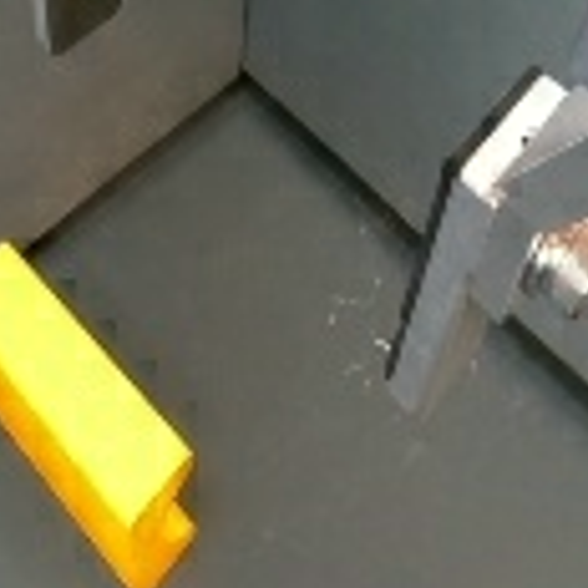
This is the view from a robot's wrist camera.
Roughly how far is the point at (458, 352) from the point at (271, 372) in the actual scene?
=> 7.8 inches
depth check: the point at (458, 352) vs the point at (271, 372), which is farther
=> The point at (271, 372)
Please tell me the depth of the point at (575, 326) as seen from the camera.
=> 13.0 inches
